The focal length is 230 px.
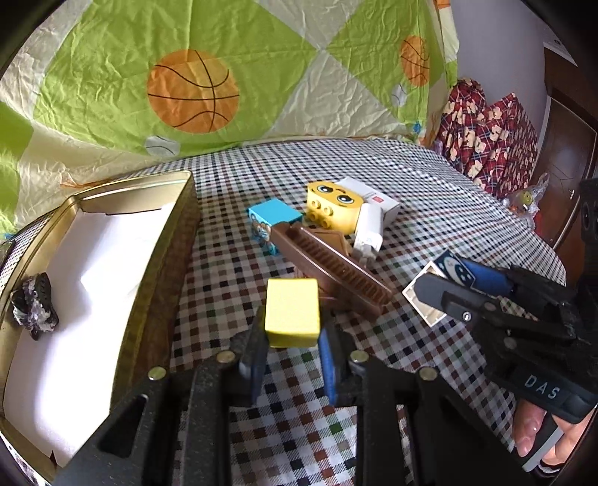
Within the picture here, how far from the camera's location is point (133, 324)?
0.294 feet

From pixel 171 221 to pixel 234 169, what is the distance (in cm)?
21.1

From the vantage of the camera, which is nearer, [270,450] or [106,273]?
[270,450]

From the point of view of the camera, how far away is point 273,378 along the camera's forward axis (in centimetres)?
12.3

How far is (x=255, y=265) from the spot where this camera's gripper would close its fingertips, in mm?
72

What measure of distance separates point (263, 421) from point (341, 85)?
536mm

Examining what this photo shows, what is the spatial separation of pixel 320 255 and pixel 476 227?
284 millimetres

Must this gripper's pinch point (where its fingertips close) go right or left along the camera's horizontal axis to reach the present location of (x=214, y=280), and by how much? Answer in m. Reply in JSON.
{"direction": "left", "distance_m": 0.062}

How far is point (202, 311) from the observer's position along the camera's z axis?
0.502 ft

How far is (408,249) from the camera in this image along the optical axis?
0.215 metres

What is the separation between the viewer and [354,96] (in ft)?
1.318

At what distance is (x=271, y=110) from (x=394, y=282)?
36.5 centimetres

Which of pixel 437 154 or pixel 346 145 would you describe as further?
pixel 437 154

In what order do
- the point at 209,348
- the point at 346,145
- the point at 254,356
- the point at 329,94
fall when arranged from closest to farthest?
the point at 254,356 < the point at 209,348 < the point at 329,94 < the point at 346,145

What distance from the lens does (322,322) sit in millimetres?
102

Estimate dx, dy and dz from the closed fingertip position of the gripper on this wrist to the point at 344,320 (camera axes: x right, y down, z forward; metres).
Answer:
(0.038, 0.011, 0.025)

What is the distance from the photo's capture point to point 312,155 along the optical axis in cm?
38.4

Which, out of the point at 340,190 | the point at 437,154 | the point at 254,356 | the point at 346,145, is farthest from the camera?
the point at 437,154

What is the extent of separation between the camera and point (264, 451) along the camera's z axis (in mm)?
89

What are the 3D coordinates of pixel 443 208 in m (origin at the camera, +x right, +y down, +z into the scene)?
(0.232, -0.073, 0.291)

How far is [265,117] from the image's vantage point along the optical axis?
0.366 meters

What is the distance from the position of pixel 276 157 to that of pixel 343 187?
17.5cm

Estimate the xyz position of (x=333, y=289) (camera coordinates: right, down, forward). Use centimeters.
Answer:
(2.6, 2.2, 14.4)

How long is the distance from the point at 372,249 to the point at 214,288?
13.1cm

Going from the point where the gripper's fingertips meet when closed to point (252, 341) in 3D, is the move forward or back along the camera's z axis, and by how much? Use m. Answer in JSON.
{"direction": "back", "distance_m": 0.043}

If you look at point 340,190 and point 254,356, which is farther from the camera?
point 340,190

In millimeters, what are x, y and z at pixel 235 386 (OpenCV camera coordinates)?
(-20, 45, 68)
